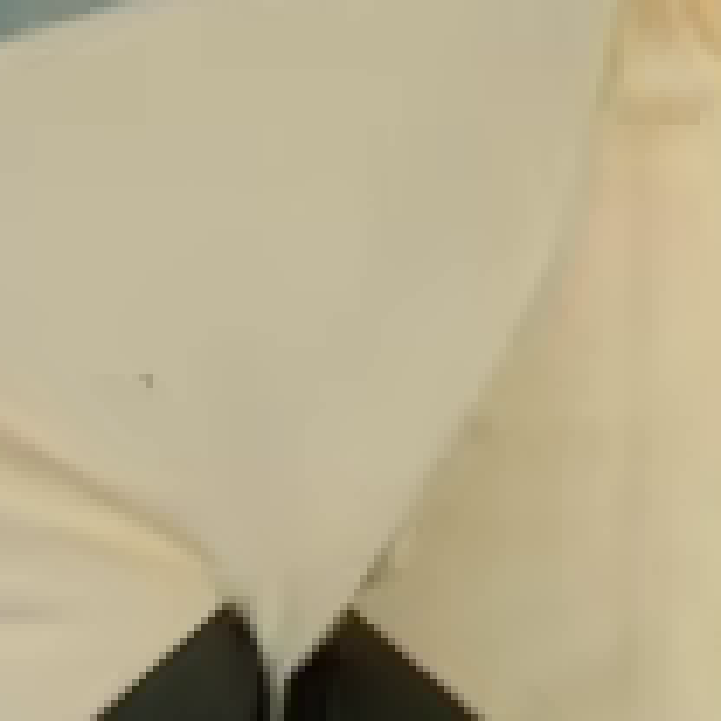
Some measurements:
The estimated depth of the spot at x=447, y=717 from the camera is 15.5 cm.
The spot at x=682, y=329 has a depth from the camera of 25.0 cm.
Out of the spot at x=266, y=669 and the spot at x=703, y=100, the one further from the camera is the spot at x=703, y=100.
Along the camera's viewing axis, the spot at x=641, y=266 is 24.8 cm out.
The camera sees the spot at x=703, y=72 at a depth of 24.5 cm.
